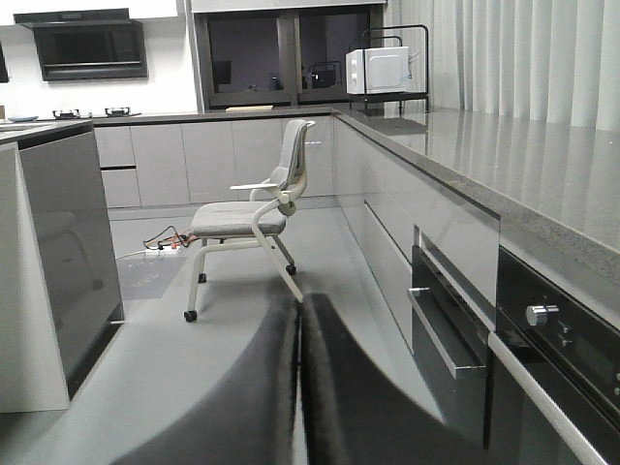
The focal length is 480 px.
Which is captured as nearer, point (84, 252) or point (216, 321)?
point (84, 252)

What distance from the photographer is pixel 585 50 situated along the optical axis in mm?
1594

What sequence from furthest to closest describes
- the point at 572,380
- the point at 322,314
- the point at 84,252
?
1. the point at 84,252
2. the point at 572,380
3. the point at 322,314

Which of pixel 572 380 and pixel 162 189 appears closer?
pixel 572 380

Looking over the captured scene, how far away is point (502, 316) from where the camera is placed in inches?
34.76

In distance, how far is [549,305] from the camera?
0.711 meters

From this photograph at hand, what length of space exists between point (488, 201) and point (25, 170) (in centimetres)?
131.8

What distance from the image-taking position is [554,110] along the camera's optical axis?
180.3cm

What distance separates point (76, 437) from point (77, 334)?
38.9 centimetres

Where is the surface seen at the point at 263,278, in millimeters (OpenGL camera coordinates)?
(-196, -374, -2645)

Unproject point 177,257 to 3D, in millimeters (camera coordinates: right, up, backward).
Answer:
(-773, -294, -3044)

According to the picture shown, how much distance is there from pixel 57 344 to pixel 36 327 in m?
0.091

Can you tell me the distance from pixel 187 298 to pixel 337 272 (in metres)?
0.822

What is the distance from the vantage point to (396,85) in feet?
8.970

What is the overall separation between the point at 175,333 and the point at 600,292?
5.913ft

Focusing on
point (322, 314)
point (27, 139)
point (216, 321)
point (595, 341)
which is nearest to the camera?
point (322, 314)

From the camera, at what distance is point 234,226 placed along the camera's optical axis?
7.061 feet

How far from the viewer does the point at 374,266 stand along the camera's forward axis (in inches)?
93.70

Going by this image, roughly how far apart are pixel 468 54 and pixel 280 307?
279.0cm

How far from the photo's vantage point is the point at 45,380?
5.278 ft

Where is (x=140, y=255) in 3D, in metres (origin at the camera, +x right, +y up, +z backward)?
(-1.030, -0.288, -3.121)

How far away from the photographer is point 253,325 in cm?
212.0

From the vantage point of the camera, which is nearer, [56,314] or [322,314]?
[322,314]
